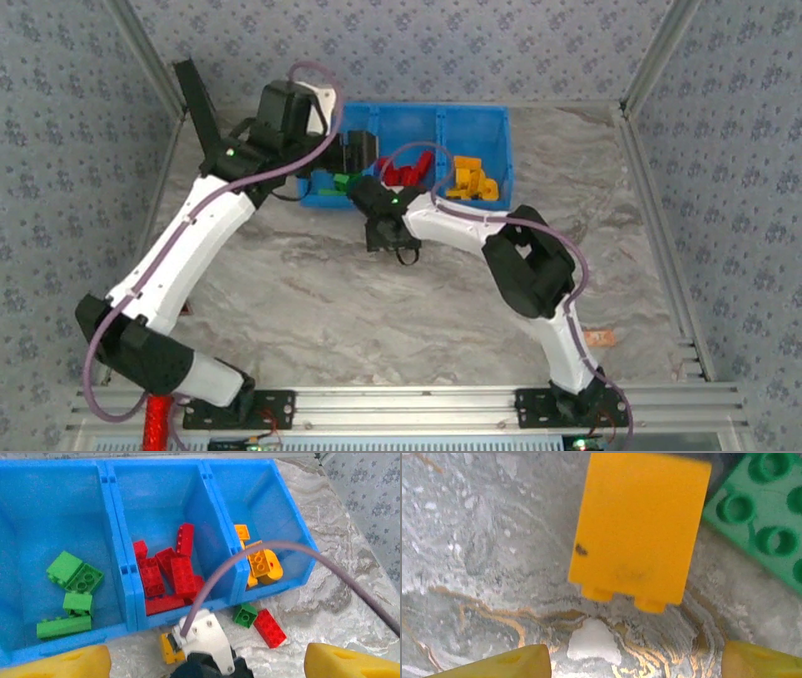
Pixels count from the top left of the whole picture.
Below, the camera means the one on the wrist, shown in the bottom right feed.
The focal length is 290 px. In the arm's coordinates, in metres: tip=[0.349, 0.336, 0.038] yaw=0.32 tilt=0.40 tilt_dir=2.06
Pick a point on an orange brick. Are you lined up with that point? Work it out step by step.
Orange brick: at (640, 528)
Where the gripper would land: (640, 637)
Gap right in the picture ≈ 0.002 m
Gap up in the picture ≈ 0.041 m
Picture right, in the arm's axes = (cos(yaw), sin(yaw)) = (cos(0.32), sin(0.32)) = (0.949, 0.315)
Picture up, in the arm's axes = (-sin(yaw), cos(yaw)) = (-0.315, 0.949)
Move = gap right × picture right + gap up × picture up = 0.002 × (0.949, 0.315) + 0.041 × (-0.315, 0.949) = (-0.011, 0.040) m
Goal = tip + move = (0.349, 0.336) + (-0.011, 0.040) = (0.338, 0.376) m
Distance to move = √((-0.011)² + 0.040²) = 0.041 m
Lined up (within 0.02 m)? 0.041 ≥ 0.02, so no
